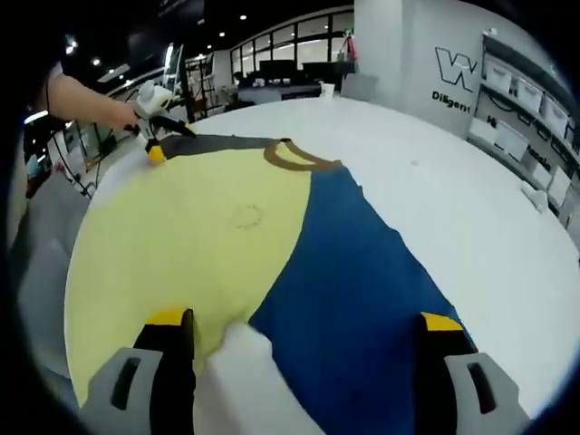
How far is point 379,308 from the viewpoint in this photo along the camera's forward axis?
4.56 inches

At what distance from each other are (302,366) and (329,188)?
178mm

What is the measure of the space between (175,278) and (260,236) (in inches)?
3.34

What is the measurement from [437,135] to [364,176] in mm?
507

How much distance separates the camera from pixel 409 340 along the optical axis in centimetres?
9.7

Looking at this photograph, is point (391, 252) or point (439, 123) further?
point (439, 123)

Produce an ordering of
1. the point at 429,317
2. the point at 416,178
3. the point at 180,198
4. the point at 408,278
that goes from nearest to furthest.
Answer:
the point at 429,317
the point at 408,278
the point at 180,198
the point at 416,178

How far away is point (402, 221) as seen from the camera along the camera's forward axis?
179 millimetres

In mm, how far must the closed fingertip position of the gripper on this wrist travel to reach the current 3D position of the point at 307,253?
42

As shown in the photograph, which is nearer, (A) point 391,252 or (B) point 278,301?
(B) point 278,301

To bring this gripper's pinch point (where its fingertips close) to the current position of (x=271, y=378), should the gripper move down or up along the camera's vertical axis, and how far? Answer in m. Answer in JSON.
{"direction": "down", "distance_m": 0.034}

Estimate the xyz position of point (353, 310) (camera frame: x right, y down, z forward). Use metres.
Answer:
(0.035, 0.055, 0.116)

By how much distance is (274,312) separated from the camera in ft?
0.38

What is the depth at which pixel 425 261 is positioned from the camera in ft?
0.47

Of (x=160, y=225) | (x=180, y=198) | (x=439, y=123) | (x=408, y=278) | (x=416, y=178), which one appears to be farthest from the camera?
(x=439, y=123)

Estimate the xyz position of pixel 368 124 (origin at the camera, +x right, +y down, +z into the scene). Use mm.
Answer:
(184, -279, 446)

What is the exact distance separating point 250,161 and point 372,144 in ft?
0.77

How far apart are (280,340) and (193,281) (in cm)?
8.2

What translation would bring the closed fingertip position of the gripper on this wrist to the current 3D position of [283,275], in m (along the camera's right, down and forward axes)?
(-0.024, -0.021, 0.009)

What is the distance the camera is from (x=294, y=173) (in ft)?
0.79

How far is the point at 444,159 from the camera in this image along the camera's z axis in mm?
315

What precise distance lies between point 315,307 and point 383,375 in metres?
0.07

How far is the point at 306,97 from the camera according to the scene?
1.97 meters

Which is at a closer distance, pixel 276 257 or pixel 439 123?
pixel 276 257

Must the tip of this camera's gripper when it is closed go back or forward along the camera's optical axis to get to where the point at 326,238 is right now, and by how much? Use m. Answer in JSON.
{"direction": "forward", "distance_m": 0.033}

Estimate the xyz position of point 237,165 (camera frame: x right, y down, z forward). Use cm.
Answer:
(-9.3, -9.2, 26.4)

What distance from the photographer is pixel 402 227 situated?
0.568 ft
